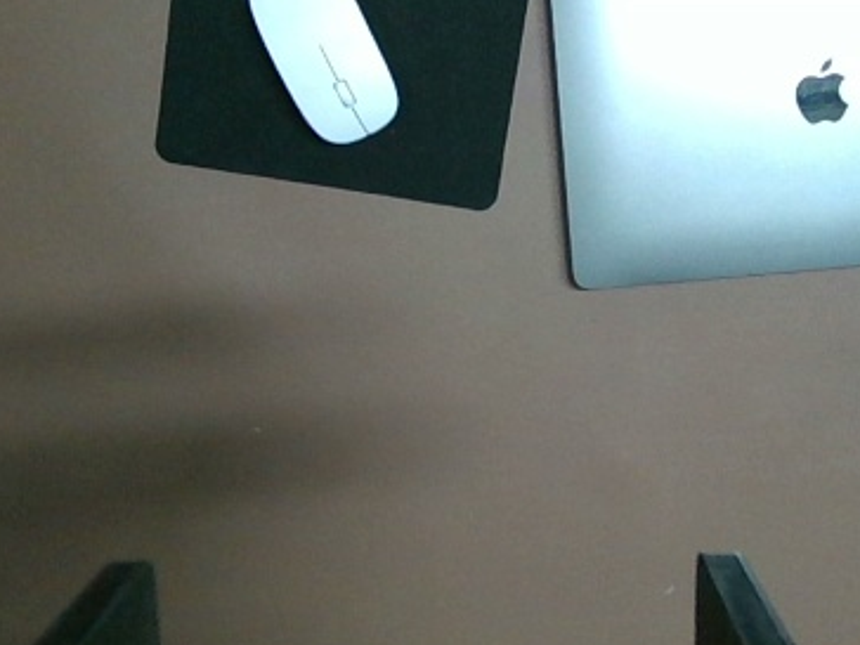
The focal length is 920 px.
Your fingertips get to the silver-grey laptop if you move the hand 19.0 cm right, 11.4 cm up and 38.0 cm forward.
